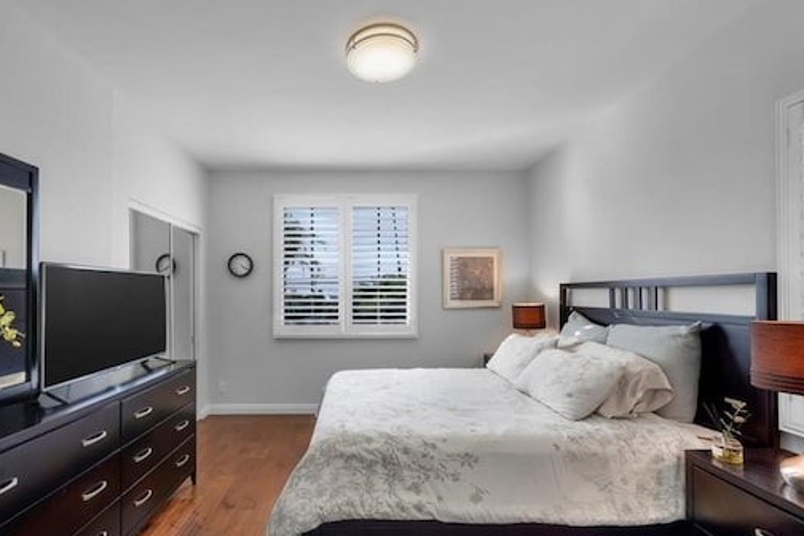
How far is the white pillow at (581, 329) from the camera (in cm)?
319.8
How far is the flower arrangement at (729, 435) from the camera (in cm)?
177.7
